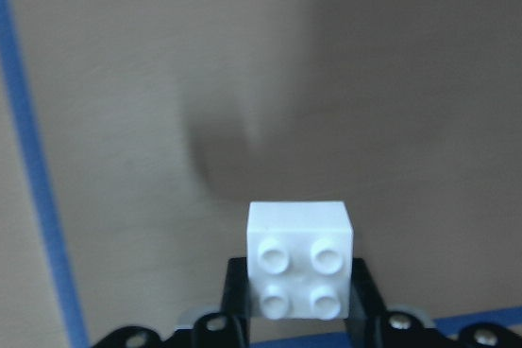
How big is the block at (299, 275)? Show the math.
Actual size: about 3.7 cm
Endpoints: (299, 202), (299, 318)
Size in pixels = 318 - 202 = 116 px
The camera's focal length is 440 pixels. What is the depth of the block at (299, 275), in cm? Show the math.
Depth = focal length * actual size / size in pixels = 440 * 3.7 / 116 = 14.0 cm
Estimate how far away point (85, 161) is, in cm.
18.8
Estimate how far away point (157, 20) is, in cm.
17.4
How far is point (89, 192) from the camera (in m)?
0.190
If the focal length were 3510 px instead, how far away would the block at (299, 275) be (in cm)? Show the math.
Depth = focal length * actual size / size in pixels = 3510 * 3.7 / 116 = 112.0 cm
